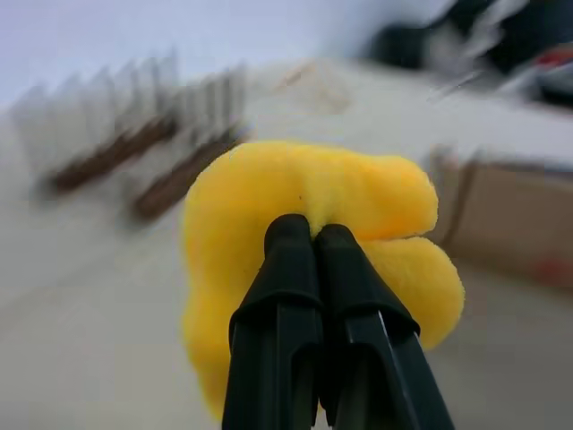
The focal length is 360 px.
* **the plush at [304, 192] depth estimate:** 10.1 centimetres
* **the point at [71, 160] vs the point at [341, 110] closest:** the point at [71, 160]
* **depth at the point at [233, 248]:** 10.4 centimetres
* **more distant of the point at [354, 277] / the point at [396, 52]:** the point at [396, 52]
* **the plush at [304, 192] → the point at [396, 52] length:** 88.7 centimetres
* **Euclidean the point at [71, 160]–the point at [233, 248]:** 34.3 centimetres
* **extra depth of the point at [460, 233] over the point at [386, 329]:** 21.0 centimetres
